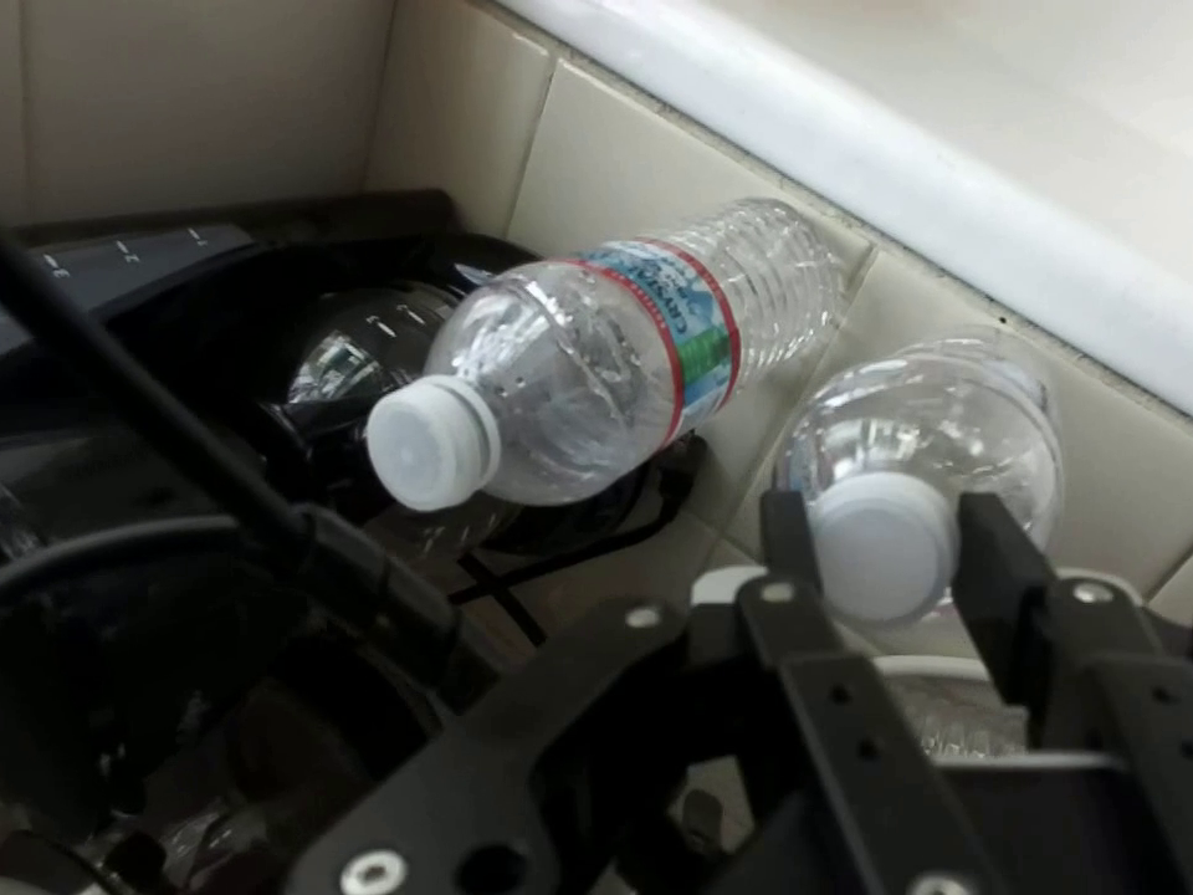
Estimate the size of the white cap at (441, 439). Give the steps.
True size ≈ 3.1 cm
Edges: (376, 473), (492, 414)
Size in pixels = sqrt((492 - 376)^2 + (473 - 414)^2) = 130 px
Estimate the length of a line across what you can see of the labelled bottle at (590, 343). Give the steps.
True size ≈ 5.7 cm
Edges: (536, 262), (660, 447)
Size in pixels = sqrt((660 - 536)^2 + (447 - 262)^2) = 223 px
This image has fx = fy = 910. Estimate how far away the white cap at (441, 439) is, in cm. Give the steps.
Depth = focal length * true size / size in pixels = 910 * 3.1 / 130 = 21.7 cm
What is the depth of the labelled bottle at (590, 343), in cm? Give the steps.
Depth = focal length * true size / size in pixels = 910 * 5.7 / 223 = 23.3 cm
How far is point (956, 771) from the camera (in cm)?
9.5
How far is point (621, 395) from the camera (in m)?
0.23
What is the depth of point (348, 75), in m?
0.40
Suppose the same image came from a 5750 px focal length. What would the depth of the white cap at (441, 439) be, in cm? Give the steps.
Depth = focal length * true size / size in pixels = 5750 * 3.1 / 130 = 137.1 cm
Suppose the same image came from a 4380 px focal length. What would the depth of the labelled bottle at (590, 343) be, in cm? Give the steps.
Depth = focal length * true size / size in pixels = 4380 * 5.7 / 223 = 112.0 cm
